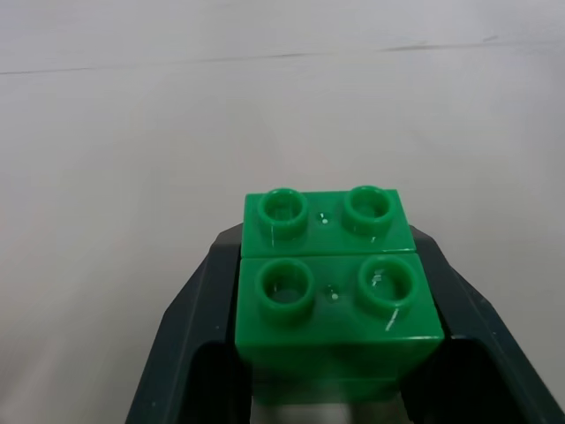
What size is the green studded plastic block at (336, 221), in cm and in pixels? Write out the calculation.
True size ≈ 3.4 cm
Opposite edges: (243, 224), (405, 219)
Apparent size = √((405 - 243)² + (224 - 219)²) = 162 px
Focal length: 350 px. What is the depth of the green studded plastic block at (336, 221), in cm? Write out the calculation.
Depth = focal length · true size / apparent size = 350 · 3.4 / 162 = 7.3 cm
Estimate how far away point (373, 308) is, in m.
0.059
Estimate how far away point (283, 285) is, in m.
0.064
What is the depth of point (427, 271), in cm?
6.9
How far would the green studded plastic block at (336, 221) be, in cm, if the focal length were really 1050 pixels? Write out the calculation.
Depth = focal length · true size / apparent size = 1050 · 3.4 / 162 = 22.0 cm
